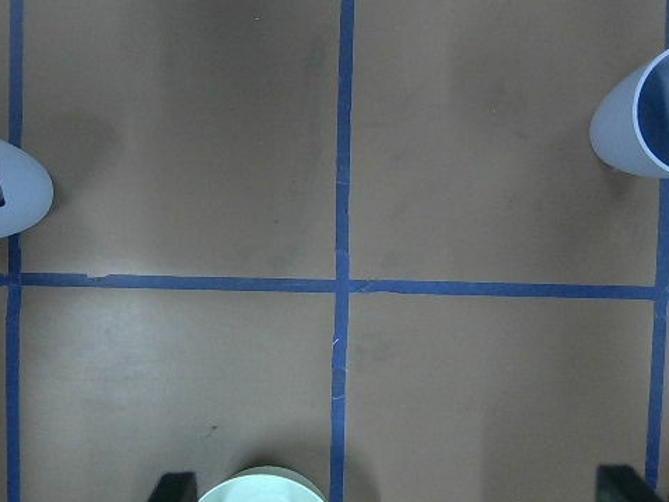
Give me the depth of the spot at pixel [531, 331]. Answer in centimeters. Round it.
approx. 49 cm

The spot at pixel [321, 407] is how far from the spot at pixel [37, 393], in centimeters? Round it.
approx. 22 cm

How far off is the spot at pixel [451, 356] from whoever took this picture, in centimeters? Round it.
approx. 49 cm

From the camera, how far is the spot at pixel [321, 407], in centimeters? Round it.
approx. 50 cm

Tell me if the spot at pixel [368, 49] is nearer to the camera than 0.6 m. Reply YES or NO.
YES

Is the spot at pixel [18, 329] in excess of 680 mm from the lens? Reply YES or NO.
NO

